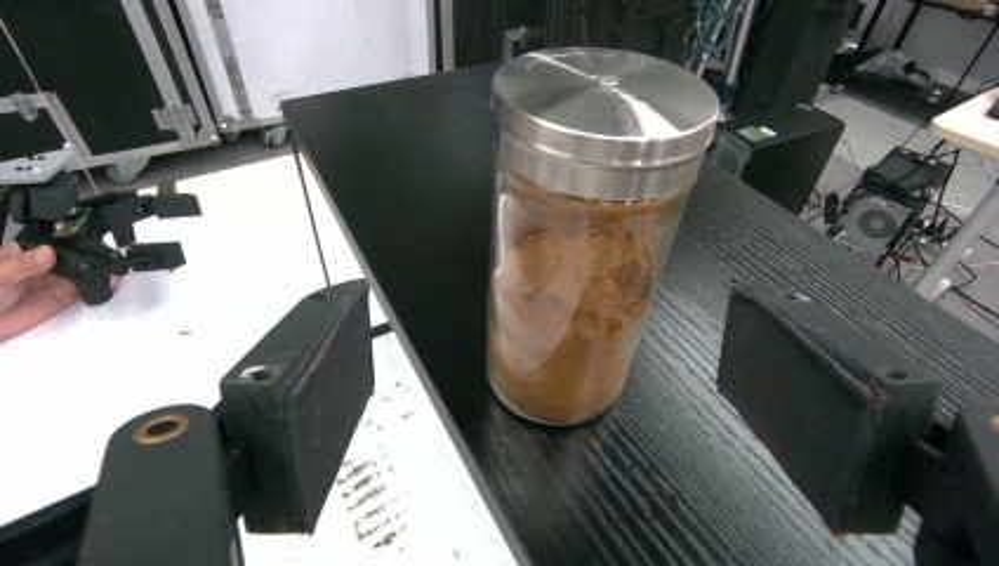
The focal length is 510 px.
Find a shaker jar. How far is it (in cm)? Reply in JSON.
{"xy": [604, 112], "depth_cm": 10.1}
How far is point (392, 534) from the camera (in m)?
0.341
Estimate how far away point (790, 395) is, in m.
0.081
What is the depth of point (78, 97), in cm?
153.2
